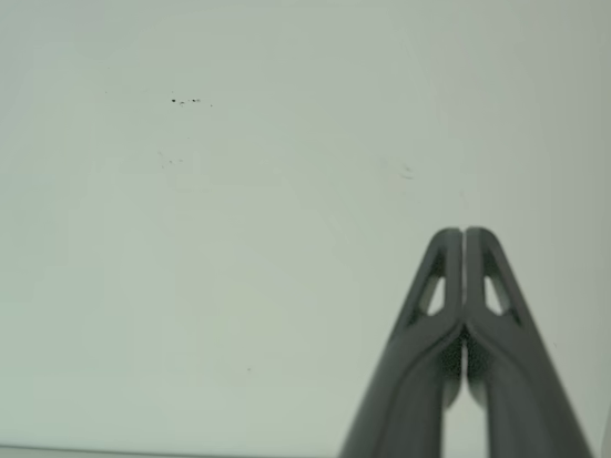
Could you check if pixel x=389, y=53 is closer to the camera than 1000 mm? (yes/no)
yes
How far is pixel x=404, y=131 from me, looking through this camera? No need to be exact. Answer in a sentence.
It's 611 mm away.
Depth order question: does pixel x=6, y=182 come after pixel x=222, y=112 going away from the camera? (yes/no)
yes
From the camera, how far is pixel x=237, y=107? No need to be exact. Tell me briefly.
About 658 mm from the camera.
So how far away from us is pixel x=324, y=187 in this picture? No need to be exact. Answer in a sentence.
Pixel x=324, y=187 sits about 692 mm away.
